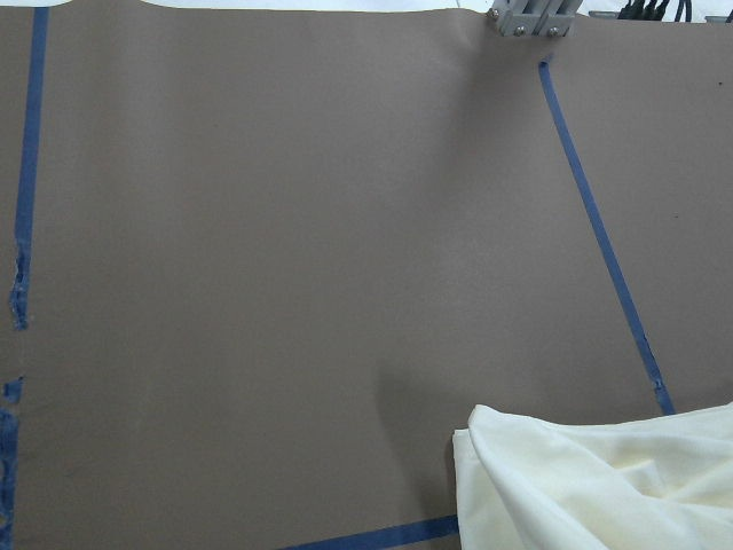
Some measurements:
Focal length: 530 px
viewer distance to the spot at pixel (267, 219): 36.0 cm.
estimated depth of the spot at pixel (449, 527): 30.3 cm.
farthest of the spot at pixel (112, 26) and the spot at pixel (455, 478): The spot at pixel (112, 26).
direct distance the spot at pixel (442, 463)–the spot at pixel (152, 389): 17.4 cm.
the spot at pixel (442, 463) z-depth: 31.6 cm.
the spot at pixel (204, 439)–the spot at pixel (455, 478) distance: 14.7 cm.
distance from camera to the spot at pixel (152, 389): 30.5 cm.
